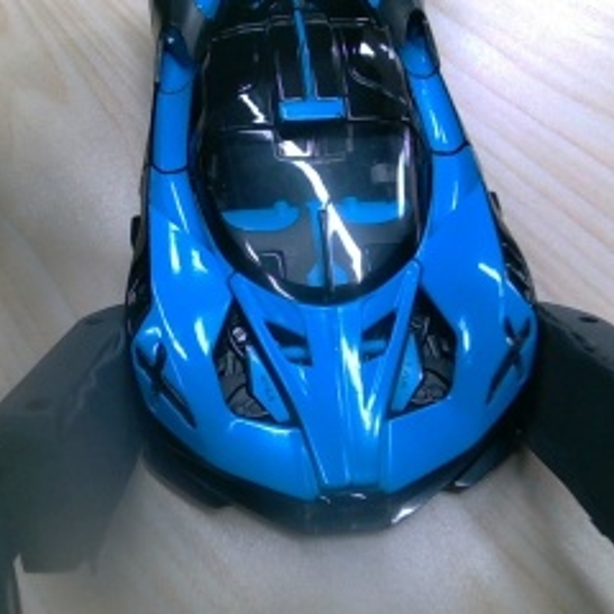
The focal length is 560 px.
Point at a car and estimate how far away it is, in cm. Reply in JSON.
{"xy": [331, 313], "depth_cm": 7.6}
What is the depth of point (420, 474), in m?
0.08
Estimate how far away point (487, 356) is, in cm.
7.6
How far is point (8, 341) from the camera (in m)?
0.11
